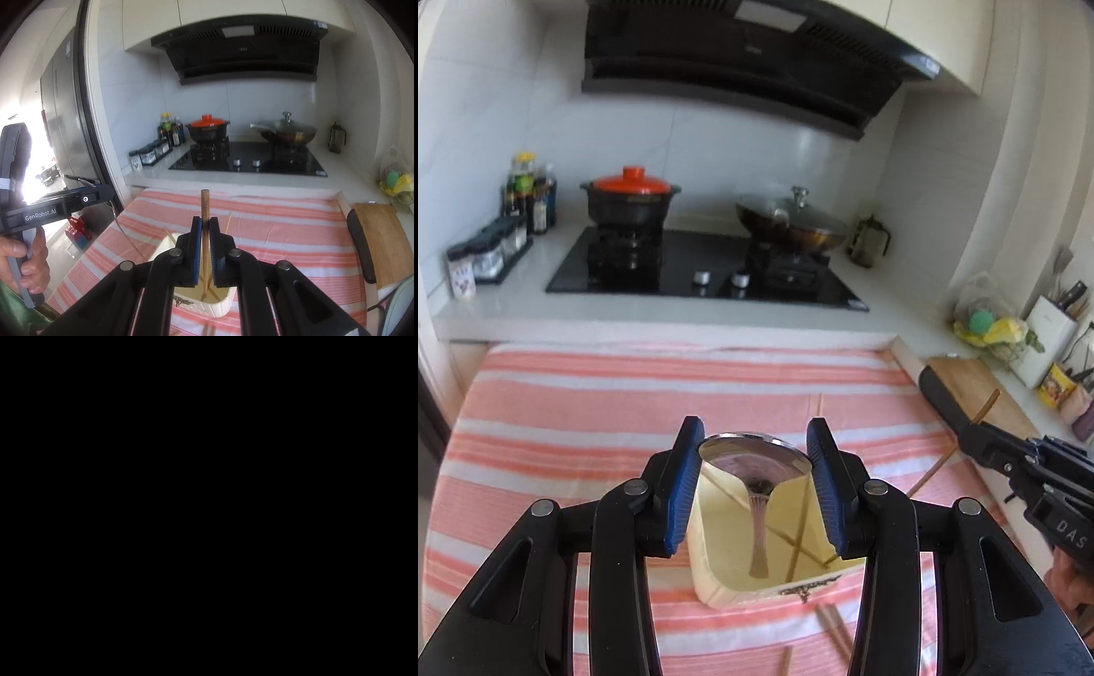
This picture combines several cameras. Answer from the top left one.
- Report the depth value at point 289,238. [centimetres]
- It's 39.2 cm away.
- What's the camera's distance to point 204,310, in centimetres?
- Around 21.3 cm.
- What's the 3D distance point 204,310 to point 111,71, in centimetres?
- I get 101.0 cm.
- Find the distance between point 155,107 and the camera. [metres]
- The camera is 1.007 m from point 155,107.
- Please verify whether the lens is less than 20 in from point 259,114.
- No
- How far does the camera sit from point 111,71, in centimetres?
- About 58.5 cm.
